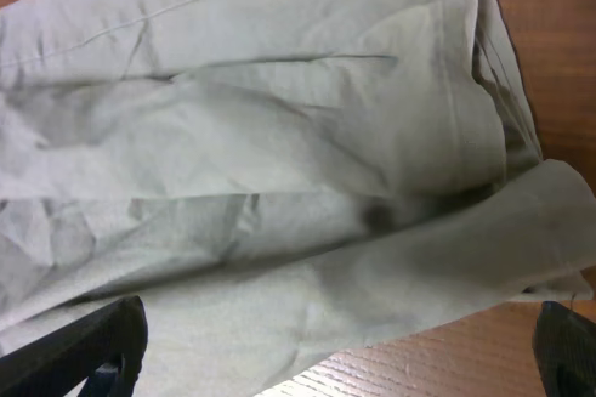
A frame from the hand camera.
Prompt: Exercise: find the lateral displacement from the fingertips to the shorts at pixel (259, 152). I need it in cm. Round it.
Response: left: 4

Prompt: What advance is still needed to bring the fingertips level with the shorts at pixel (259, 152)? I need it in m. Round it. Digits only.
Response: 0.13

